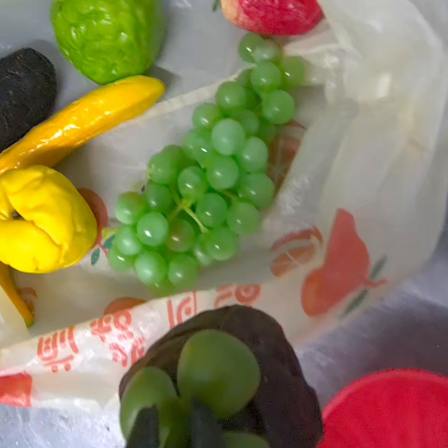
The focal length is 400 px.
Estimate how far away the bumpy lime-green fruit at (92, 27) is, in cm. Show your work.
True size ≈ 7.3 cm
Edges: (55, 37), (161, 9)
Size in the image = √((161 - 55)² + (37 - 9)²) = 110 px
Depth = focal length × true size / size in the image = 400 × 7.3 / 110 = 26.5 cm
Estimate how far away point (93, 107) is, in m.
0.276
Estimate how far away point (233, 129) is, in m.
0.218
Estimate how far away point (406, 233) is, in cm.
16.7
